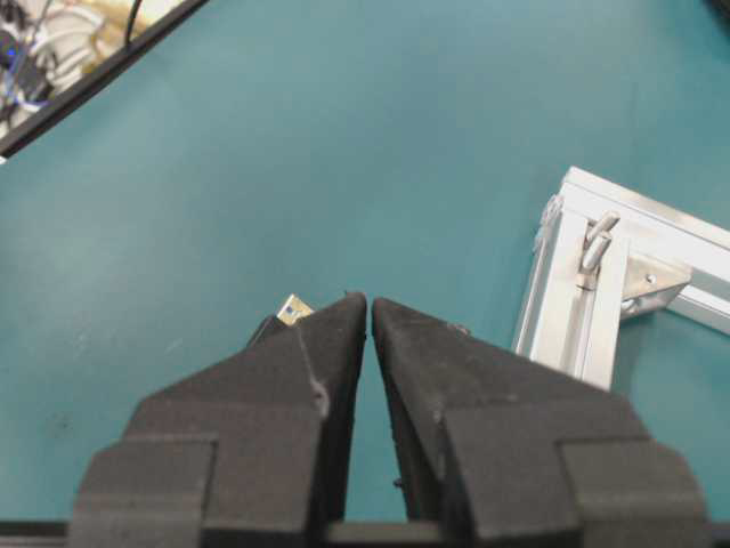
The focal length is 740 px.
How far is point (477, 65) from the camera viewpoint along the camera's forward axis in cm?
39.5

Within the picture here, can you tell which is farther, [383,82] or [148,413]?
[383,82]

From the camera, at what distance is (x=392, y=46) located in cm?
38.8

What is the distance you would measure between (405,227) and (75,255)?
0.128 meters

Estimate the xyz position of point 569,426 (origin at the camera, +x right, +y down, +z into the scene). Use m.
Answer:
(0.021, 0.014, 0.075)

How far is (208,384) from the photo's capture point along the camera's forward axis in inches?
3.36

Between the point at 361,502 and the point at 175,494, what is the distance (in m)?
0.169

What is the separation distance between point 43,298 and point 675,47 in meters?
0.401

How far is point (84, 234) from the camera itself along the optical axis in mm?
265

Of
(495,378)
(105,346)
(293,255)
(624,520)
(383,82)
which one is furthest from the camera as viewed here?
(383,82)

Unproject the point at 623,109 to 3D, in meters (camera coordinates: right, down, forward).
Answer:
(0.142, -0.095, 0.401)

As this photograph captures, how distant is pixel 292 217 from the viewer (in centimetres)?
29.5

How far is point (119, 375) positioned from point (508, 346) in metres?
0.140

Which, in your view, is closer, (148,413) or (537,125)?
(148,413)

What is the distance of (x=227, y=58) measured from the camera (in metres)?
0.347

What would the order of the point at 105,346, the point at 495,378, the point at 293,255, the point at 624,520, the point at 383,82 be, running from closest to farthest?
the point at 624,520 < the point at 495,378 < the point at 105,346 < the point at 293,255 < the point at 383,82

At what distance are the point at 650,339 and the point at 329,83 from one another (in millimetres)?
185

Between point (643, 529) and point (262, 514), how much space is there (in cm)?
3.3

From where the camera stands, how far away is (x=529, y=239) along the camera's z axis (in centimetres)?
32.0

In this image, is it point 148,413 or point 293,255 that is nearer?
point 148,413

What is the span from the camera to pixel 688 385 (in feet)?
0.947

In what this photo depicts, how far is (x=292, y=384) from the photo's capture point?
0.086m

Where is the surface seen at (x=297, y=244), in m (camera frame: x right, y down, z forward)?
(-0.024, -0.015, 0.286)
